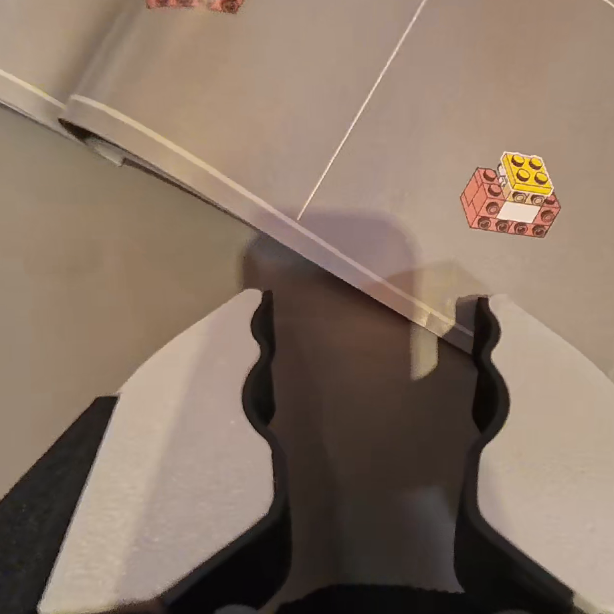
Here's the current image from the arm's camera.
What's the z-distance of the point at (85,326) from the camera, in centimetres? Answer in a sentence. The point at (85,326) lies at roughly 16.9 cm from the camera.
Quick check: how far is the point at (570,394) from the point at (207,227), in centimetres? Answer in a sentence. Measured in 3D, the distance from the point at (570,394) to the point at (207,227) is 11.3 cm.
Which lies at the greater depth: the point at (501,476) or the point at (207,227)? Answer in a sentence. Between the point at (501,476) and the point at (207,227), the greater distance from the camera belongs to the point at (207,227).
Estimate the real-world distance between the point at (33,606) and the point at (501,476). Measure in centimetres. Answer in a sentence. The estimated distance from the point at (501,476) to the point at (33,606) is 6.1 cm.
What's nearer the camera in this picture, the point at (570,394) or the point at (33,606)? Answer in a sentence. In the comparison between the point at (570,394) and the point at (33,606), the closer to the camera is the point at (33,606).
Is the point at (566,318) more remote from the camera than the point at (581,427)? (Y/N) Y
